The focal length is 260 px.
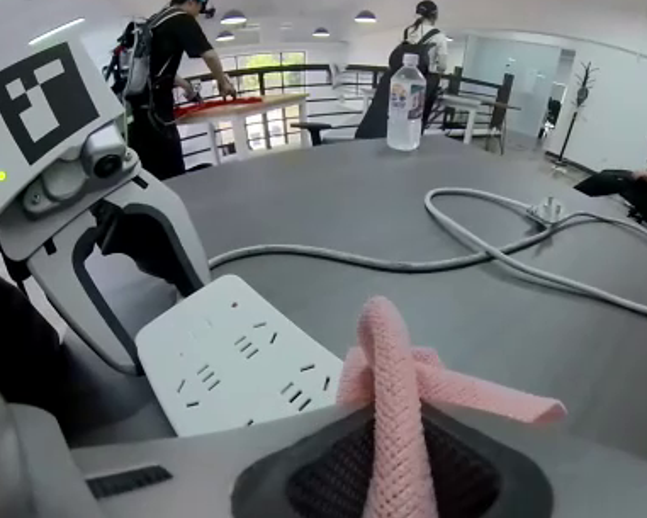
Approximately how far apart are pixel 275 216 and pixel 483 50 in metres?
6.12

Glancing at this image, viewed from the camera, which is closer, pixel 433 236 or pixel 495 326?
pixel 495 326

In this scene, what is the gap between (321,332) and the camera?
0.591 feet

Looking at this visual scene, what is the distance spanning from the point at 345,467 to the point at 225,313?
0.409ft

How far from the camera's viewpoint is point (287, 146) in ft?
10.76

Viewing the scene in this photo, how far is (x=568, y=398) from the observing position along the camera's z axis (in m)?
0.10

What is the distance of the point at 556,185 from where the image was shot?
14.52 inches

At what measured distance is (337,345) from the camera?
16.9 cm

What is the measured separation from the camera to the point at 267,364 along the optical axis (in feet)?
0.44

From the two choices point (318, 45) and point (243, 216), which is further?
point (318, 45)

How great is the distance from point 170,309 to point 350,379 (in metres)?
0.13

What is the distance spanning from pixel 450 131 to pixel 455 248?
4.41m

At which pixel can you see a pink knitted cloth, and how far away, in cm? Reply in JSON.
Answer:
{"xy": [394, 450], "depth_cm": 6.7}

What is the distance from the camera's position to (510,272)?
0.653ft

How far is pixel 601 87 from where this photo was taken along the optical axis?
1.99 m

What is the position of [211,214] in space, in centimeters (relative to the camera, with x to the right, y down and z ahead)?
(-15.2, -5.9, 35.0)

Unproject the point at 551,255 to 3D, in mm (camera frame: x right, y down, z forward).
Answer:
(249, -6, 209)

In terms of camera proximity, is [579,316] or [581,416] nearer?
[581,416]
